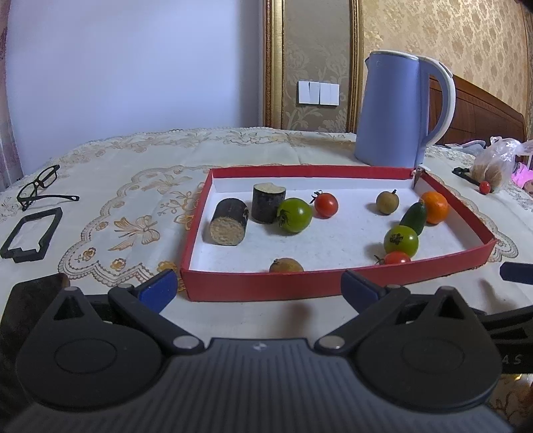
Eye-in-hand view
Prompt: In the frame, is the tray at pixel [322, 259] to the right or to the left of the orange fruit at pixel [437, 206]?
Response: left

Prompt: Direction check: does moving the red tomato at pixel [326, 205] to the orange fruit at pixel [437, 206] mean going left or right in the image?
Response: right

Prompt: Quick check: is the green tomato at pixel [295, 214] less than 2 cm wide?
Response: no

